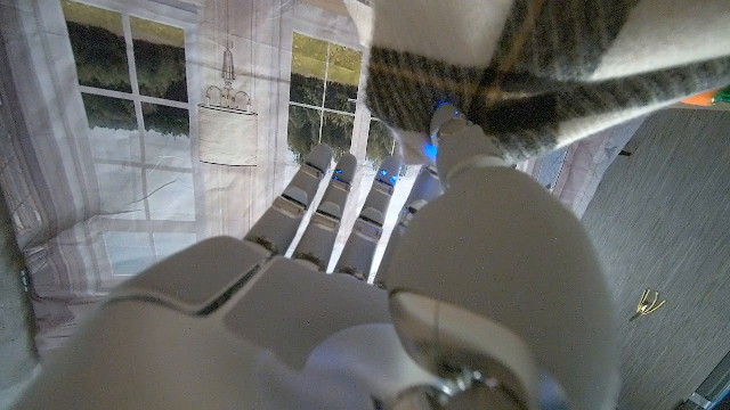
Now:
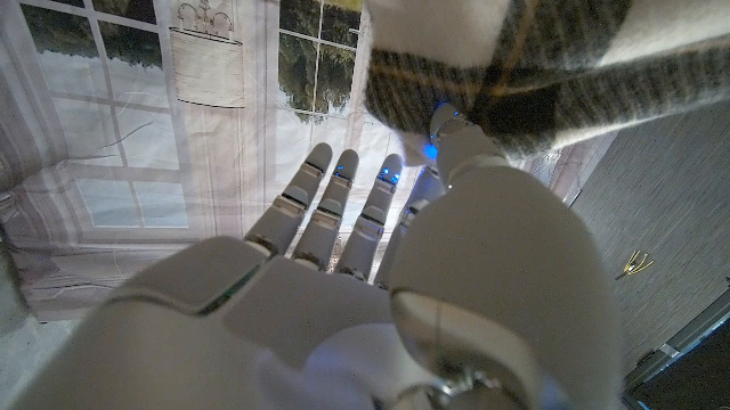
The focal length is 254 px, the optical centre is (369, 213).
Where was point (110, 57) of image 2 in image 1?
[146, 129]
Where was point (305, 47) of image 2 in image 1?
[310, 114]
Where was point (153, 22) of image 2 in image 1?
[185, 101]
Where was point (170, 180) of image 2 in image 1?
[186, 230]
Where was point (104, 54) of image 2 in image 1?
[142, 127]
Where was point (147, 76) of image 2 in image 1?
[176, 143]
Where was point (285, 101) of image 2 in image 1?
[293, 159]
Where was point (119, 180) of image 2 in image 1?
[141, 232]
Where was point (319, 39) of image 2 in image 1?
[323, 107]
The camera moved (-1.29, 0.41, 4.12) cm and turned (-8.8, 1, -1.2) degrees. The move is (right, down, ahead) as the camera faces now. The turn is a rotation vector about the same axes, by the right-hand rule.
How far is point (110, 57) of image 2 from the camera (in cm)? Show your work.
In image 1: (146, 129)
Lens distortion: small, but non-square pixels can throw off triangulation
Estimated depth ≈ 42.6 cm
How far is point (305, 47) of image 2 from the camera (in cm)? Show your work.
In image 1: (310, 114)
Lens distortion: small, but non-square pixels can throw off triangulation
Estimated depth ≈ 50.0 cm
